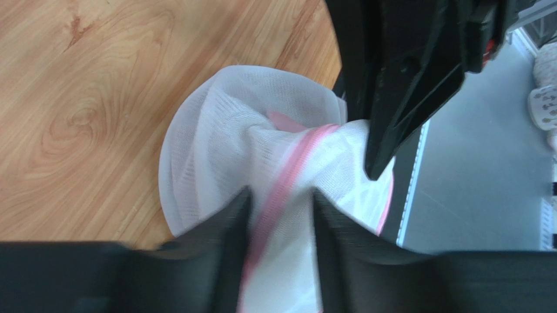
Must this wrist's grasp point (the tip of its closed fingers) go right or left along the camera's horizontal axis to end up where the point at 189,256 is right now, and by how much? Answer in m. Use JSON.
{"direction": "left", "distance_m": 0.020}

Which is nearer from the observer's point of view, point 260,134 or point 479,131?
point 260,134

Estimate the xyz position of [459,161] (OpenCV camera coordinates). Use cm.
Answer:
(25.5, 0.3, 40.4)

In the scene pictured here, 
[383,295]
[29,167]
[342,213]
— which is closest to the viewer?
[383,295]

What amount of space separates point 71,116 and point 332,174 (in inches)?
6.90

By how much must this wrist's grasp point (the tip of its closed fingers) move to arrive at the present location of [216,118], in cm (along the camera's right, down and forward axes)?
(-3.7, -4.2, 1.5)

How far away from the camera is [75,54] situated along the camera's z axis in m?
0.193

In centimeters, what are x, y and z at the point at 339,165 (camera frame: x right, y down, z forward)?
(3.0, 0.3, 14.8)

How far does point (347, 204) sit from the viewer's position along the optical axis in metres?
0.158

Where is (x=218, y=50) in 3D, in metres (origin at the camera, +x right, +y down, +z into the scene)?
(-0.056, -0.096, 0.248)

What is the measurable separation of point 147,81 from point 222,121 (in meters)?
0.092

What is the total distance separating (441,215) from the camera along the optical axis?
0.361m

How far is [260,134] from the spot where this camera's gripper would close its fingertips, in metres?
0.034

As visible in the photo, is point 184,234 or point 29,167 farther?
point 29,167

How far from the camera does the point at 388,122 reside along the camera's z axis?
0.144 metres

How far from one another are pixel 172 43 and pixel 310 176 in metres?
0.172

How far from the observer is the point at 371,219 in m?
0.180

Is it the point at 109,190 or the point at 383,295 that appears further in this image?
the point at 109,190

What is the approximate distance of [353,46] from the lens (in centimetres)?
13.2

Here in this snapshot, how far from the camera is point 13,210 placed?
0.165 metres

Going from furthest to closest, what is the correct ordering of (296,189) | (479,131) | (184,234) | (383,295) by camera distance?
1. (479,131)
2. (296,189)
3. (184,234)
4. (383,295)

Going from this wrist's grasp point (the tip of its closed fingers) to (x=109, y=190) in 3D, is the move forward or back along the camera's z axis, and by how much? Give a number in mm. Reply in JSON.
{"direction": "forward", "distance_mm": 41}

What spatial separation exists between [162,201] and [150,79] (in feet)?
0.308

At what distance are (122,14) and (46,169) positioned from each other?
12.5 centimetres

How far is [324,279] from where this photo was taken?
100mm

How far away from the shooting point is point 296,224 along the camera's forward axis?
0.137 m

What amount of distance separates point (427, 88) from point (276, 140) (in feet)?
0.282
